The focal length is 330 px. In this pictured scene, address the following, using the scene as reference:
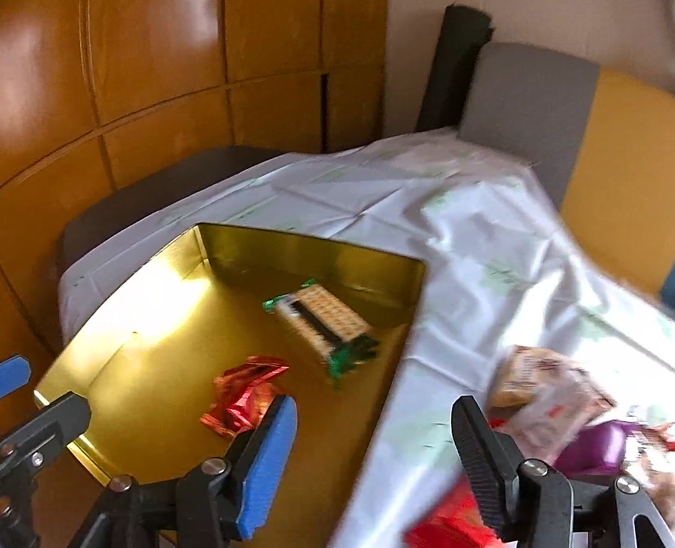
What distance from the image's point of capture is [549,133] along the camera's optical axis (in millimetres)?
730

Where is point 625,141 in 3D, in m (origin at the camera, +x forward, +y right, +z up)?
(0.573, 0.726, 0.384)

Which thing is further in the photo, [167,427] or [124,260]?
[124,260]

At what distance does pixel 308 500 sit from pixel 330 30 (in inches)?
51.47

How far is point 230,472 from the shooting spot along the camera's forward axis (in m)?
0.070

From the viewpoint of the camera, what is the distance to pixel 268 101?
964mm

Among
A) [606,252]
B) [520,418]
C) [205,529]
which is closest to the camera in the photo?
[205,529]

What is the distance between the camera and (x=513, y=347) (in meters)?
0.263

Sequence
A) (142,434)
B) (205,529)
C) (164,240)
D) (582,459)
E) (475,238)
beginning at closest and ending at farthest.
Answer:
(205,529) → (582,459) → (142,434) → (475,238) → (164,240)

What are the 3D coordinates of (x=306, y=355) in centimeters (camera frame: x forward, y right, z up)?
(27.5, -2.7, -6.8)

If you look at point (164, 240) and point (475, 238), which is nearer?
point (475, 238)

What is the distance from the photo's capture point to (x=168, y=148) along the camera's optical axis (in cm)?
78.8

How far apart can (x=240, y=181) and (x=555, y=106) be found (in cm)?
82.9

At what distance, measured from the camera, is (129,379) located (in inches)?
10.17

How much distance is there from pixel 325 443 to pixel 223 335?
14.3 centimetres

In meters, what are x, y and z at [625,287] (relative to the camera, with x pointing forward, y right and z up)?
(0.615, 0.729, -0.007)

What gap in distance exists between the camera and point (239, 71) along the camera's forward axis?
2.736 feet

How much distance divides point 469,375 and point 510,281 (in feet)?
0.479

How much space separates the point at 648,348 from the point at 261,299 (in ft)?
1.448

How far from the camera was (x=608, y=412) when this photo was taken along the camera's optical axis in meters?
0.162

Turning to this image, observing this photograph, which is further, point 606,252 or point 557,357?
point 606,252

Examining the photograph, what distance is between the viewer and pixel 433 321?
11.68 inches

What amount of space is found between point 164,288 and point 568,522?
1.279 feet
